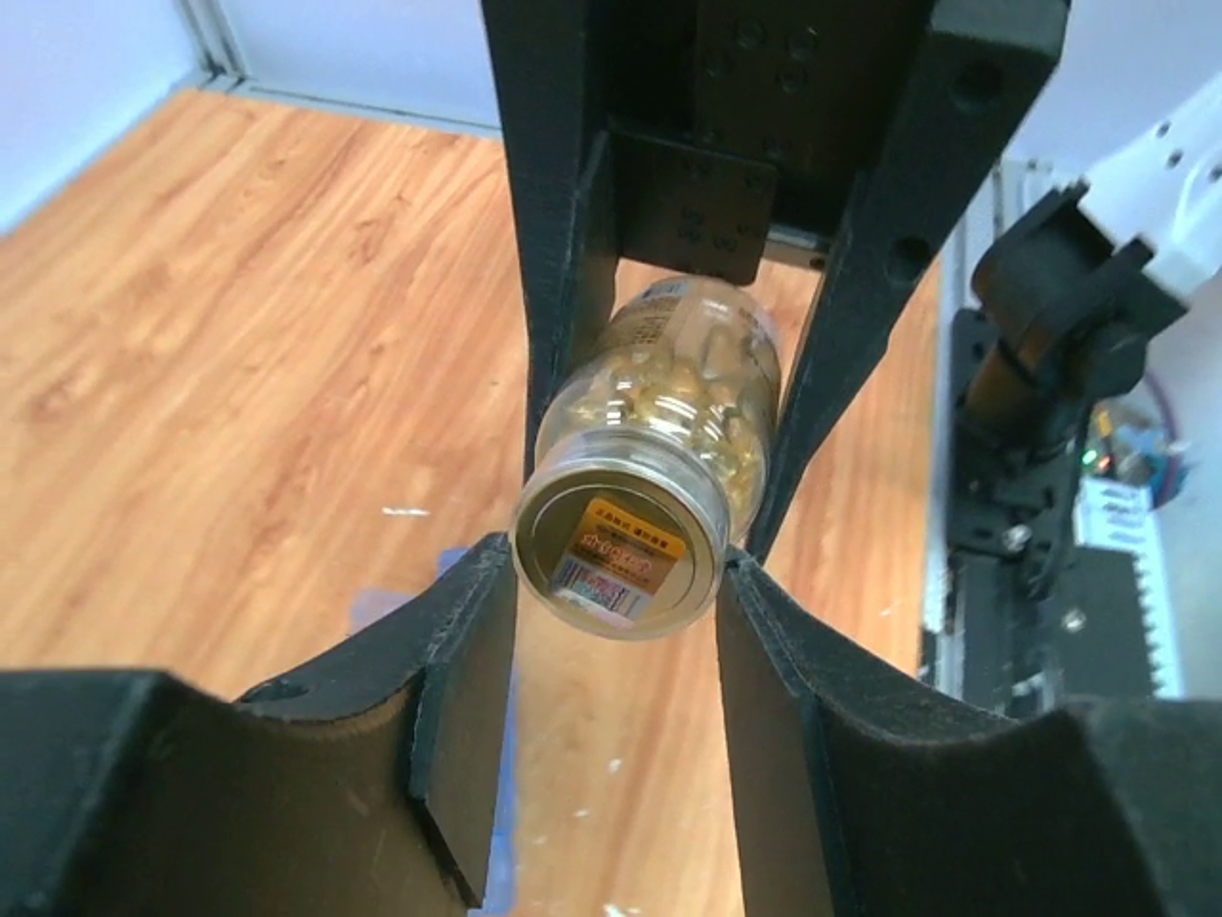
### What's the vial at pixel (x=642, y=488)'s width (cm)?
4.7 centimeters

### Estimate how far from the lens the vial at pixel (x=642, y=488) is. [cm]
12.6 centimeters

